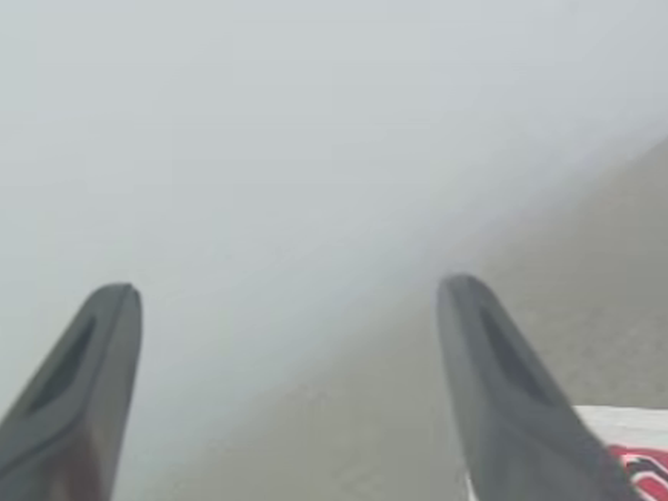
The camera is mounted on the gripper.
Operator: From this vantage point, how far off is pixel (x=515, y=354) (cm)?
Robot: 9.0 centimetres.
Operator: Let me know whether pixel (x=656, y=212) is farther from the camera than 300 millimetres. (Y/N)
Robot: Y.
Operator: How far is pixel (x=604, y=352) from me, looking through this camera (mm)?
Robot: 400 millimetres.
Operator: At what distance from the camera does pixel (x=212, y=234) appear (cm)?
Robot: 54.0 centimetres.
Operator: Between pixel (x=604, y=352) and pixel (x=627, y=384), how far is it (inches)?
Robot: 1.1 inches.
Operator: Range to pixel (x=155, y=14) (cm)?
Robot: 47.8 centimetres.
